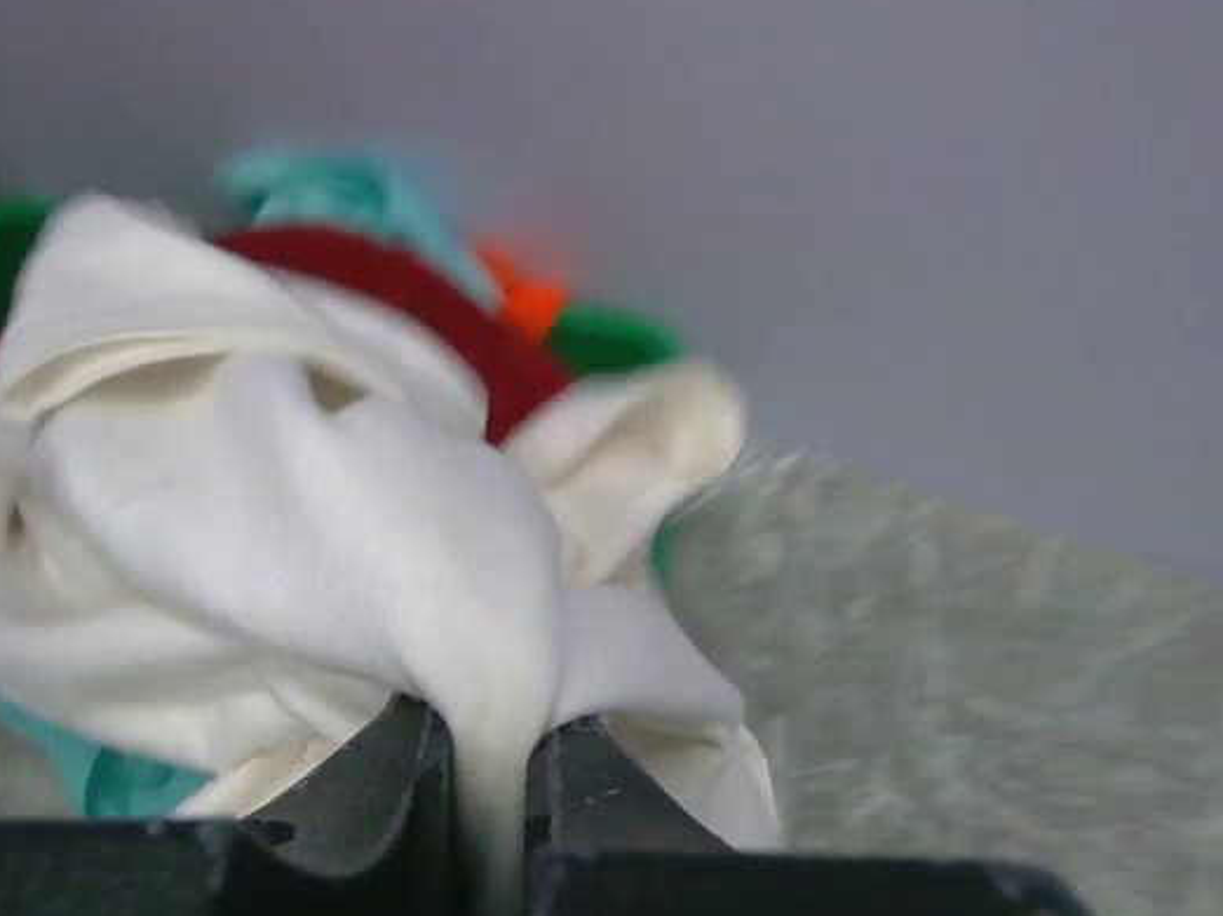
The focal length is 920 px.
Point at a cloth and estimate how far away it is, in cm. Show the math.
Pixel: (355, 193)
Edges: (230, 160), (462, 245)
Size in pixels = √((462 - 230)² + (245 - 160)²) = 247 px
True size ≈ 12.8 cm
Distance from the camera = focal length × true size / size in pixels = 920 × 12.8 / 247 = 47.7 cm
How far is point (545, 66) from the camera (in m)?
0.387
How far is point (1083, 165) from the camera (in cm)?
36.4
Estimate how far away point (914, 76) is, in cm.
35.0
